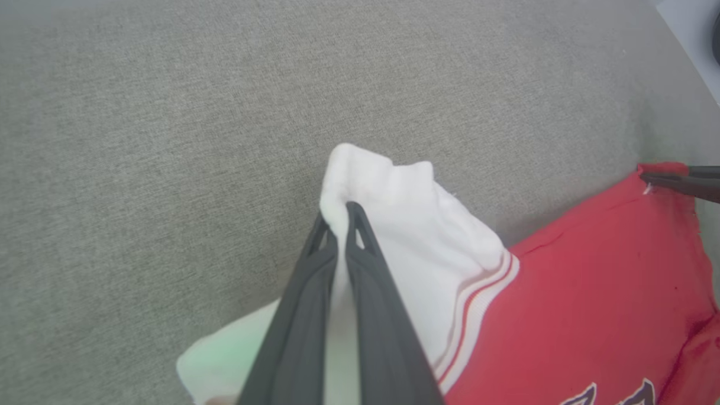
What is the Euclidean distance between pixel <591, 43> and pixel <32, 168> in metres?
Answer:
about 0.501 m
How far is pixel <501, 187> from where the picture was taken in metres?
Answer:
about 0.219 m
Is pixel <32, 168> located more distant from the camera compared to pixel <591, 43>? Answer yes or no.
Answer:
no
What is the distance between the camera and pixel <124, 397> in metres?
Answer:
about 0.126 m
